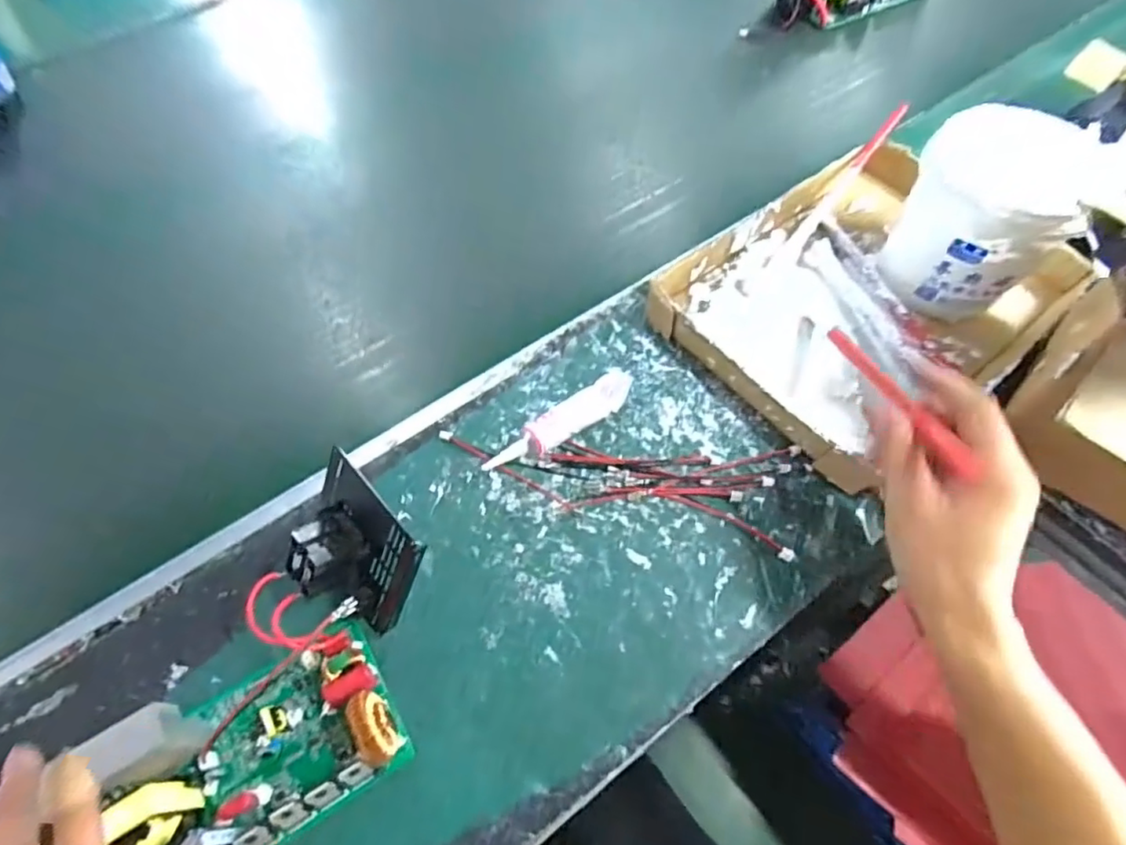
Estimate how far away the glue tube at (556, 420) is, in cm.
45.1
